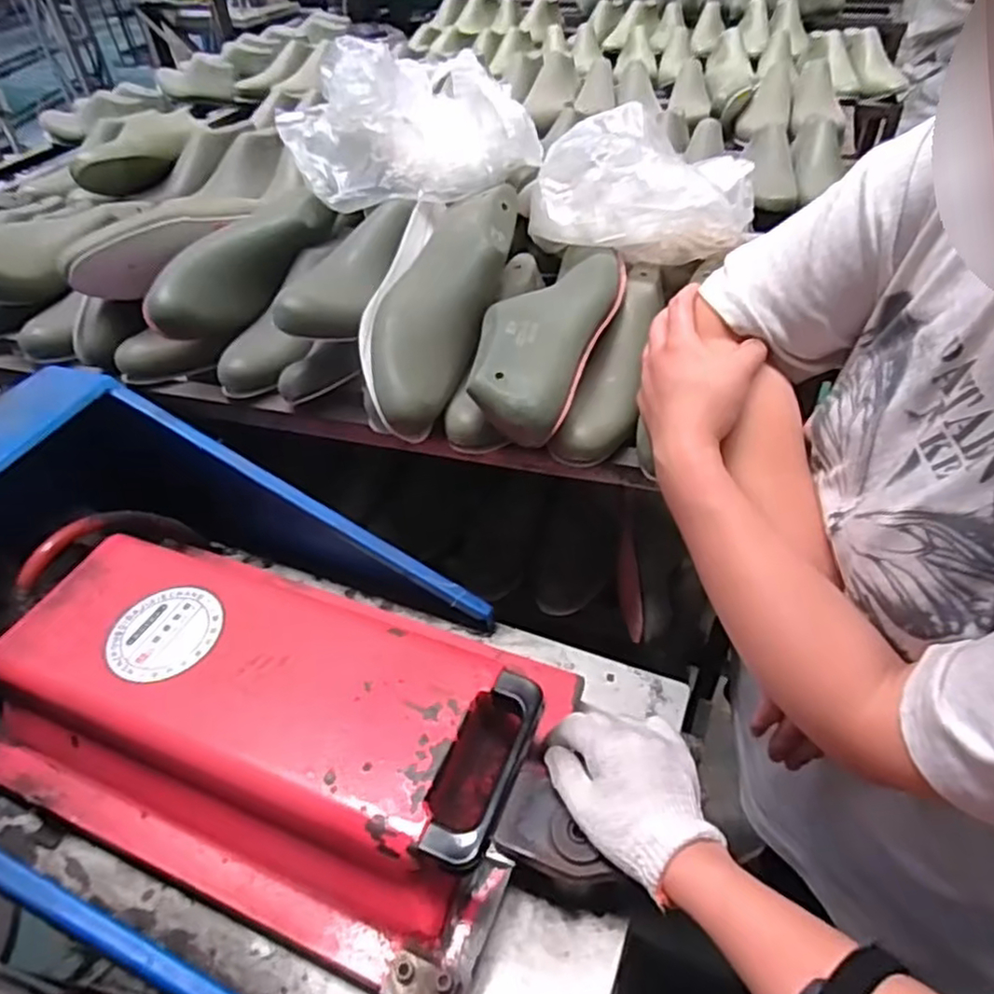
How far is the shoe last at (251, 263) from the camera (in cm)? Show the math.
Edge pixels: (308, 191), (163, 336)
Real span ~ 22.3 cm
Apparent span = sqrt((308 - 163)**2 + (336 - 191)**2) = 205 px
Focal length ~ 690 px
Depth = focal length * real span / apparent span = 690 * 22.3 / 205 = 75.1 cm
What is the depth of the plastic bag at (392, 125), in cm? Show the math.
Edge pixels: (276, 125), (535, 125)
Real span ~ 27.1 cm
Apparent span = 535 - 276 = 259 px
Depth = focal length * real span / apparent span = 690 * 27.1 / 259 = 72.2 cm
